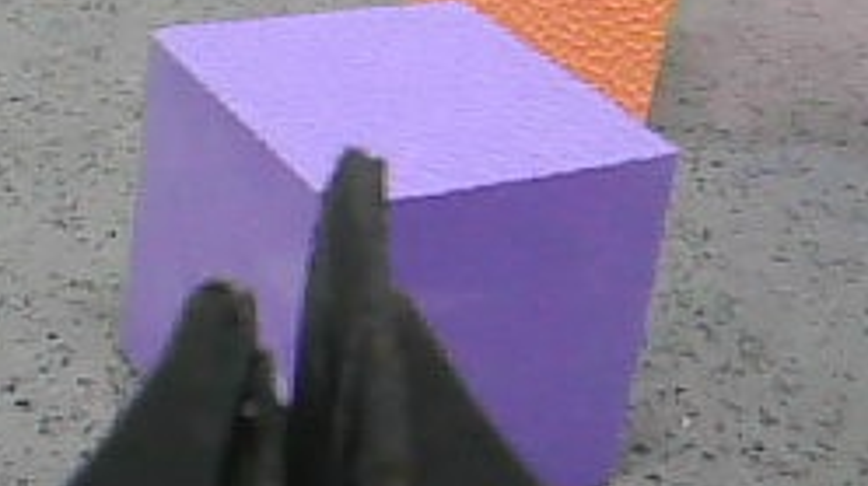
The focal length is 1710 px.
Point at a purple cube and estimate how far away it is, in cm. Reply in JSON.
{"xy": [530, 183], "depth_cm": 23.8}
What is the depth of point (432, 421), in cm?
9.6
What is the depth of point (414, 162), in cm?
23.8
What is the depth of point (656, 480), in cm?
27.6
